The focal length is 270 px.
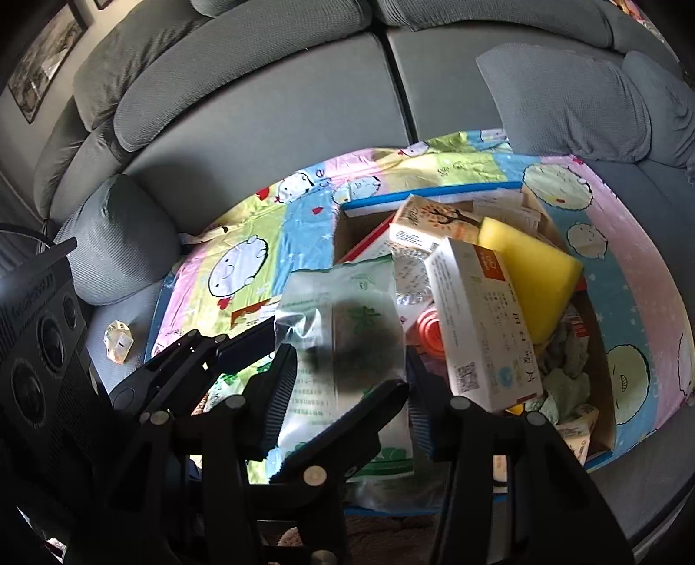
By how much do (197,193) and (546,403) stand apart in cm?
79.6

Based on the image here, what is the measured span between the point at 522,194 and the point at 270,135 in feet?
1.667

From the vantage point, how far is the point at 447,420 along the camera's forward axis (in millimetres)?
71

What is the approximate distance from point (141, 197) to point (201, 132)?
266mm

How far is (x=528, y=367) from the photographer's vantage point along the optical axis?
120 mm

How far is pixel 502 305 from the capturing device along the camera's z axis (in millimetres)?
141

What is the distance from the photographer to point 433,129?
49.9 centimetres

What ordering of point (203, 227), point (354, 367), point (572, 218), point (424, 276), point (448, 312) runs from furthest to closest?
point (203, 227) → point (572, 218) → point (424, 276) → point (448, 312) → point (354, 367)

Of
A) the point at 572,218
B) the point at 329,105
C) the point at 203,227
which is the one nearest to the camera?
the point at 572,218

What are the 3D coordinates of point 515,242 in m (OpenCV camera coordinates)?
(0.117, -0.028, 0.159)

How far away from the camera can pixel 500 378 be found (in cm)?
11.4

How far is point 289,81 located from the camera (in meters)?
0.422

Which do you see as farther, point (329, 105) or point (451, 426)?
point (329, 105)

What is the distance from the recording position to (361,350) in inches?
4.66

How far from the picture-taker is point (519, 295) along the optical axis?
0.154m

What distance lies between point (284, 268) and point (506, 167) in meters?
0.478

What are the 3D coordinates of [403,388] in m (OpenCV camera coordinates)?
(0.021, 0.041, 0.096)

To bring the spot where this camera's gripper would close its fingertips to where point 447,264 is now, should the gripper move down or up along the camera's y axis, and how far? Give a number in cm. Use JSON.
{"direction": "up", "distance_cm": 4.7}

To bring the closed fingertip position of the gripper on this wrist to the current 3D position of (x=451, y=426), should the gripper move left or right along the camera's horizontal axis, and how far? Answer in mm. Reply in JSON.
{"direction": "right", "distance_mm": 31}

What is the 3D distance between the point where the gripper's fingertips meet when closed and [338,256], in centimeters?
15.2

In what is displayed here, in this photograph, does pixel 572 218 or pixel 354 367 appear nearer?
pixel 354 367

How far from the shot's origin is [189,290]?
545mm

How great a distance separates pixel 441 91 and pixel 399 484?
0.647 metres

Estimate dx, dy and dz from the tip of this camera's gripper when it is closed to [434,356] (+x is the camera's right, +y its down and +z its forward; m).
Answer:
(0.058, 0.015, 0.045)

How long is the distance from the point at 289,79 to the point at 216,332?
0.522 meters

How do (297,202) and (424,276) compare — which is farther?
(297,202)

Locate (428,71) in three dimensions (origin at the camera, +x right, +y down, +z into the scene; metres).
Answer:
(0.166, -0.447, 0.413)
